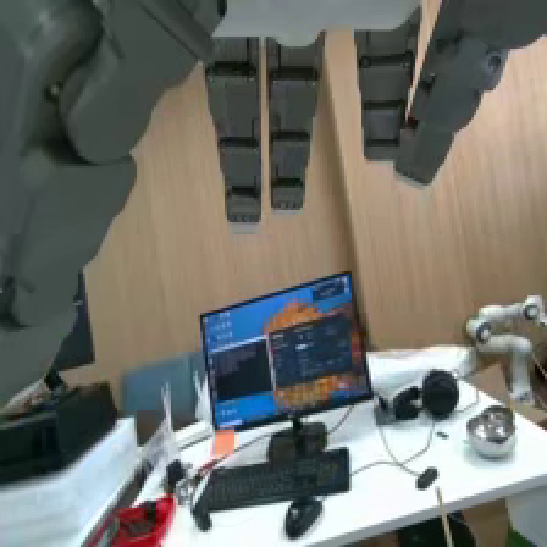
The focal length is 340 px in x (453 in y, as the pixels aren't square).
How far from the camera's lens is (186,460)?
1265 millimetres

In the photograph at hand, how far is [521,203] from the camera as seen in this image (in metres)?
2.790

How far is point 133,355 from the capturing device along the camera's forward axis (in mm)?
2856

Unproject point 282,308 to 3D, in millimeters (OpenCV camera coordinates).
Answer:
(17, 95, 1151)

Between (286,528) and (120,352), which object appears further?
(120,352)

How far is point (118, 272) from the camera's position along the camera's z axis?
2.875 meters

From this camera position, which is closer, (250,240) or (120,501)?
(120,501)

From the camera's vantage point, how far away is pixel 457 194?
278.3 centimetres

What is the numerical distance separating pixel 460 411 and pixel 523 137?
260.7 cm

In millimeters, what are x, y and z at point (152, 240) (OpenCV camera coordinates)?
(-1073, -205, 2879)

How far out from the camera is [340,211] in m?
2.861

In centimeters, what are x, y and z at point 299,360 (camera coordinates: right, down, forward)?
(7.4, 22.3, 112.6)

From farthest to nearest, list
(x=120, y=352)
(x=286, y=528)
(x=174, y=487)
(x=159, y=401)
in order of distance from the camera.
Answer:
(x=120, y=352)
(x=159, y=401)
(x=174, y=487)
(x=286, y=528)

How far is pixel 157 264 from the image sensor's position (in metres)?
2.874

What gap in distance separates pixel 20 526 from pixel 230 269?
1.982 metres

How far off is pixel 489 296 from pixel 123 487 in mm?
2843

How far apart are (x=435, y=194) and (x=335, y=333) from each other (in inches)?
75.44

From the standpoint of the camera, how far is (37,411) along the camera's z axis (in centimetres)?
108.8

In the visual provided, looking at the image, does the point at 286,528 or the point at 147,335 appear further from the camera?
the point at 147,335

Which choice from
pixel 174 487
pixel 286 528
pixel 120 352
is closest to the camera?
pixel 286 528

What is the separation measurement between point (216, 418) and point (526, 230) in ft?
9.480

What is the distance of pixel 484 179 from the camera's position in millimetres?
2793

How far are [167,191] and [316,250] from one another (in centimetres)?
133.9
